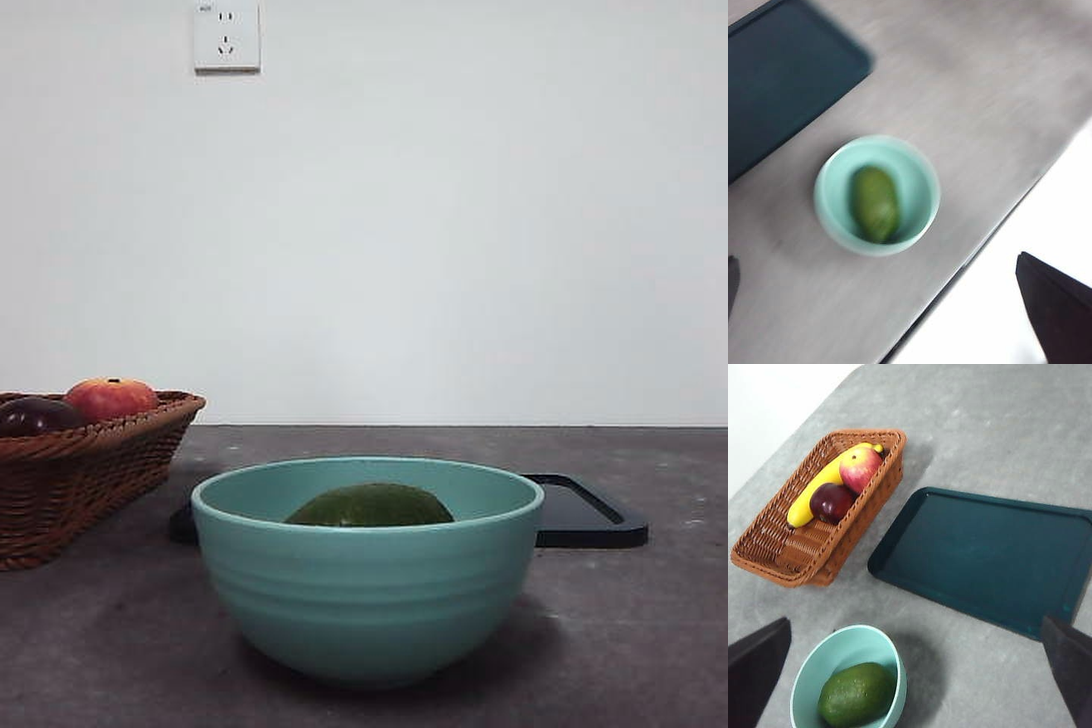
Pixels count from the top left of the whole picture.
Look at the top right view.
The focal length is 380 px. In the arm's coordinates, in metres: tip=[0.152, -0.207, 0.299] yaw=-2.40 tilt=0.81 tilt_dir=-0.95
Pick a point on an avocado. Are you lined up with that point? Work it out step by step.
Avocado: at (875, 203)
Where the gripper would land if it went straight down: (847, 324)
Offset right in the picture: about 0.022 m
Offset up in the picture: about 0.110 m
Picture right, in the arm's axes = (cos(yaw), sin(yaw)) = (cos(-2.40), sin(-2.40)) = (-0.737, -0.675)
Picture up, in the arm's axes = (-sin(yaw), cos(yaw)) = (0.675, -0.737)
Move = offset right * picture right + offset up * picture up = 0.022 * (-0.737, -0.675) + 0.110 * (0.675, -0.737) = (0.058, -0.096) m
New position = tip + move = (0.152, -0.207) + (0.058, -0.096) = (0.210, -0.303) m
Distance to move = sqrt(0.058^2 + (-0.096)^2) = 0.112 m
Lined up (within 0.02 m)? 0.112 >= 0.02, so no
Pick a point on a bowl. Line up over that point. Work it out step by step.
Bowl: at (829, 215)
Where the gripper would land if it went straight down: (847, 324)
Offset right in the picture: about -0.023 m
Offset up in the picture: about 0.097 m
Picture right, in the arm's axes = (cos(yaw), sin(yaw)) = (cos(-2.40), sin(-2.40)) = (-0.737, -0.675)
Picture up, in the arm's axes = (-sin(yaw), cos(yaw)) = (0.675, -0.737)
Move = offset right * picture right + offset up * picture up = -0.023 * (-0.737, -0.675) + 0.097 * (0.675, -0.737) = (0.082, -0.056) m
New position = tip + move = (0.152, -0.207) + (0.082, -0.056) = (0.234, -0.263) m
Distance to move = sqrt(0.082^2 + (-0.056)^2) = 0.099 m
Lined up before the move (within 0.02 m)? 0.099 >= 0.02, so no
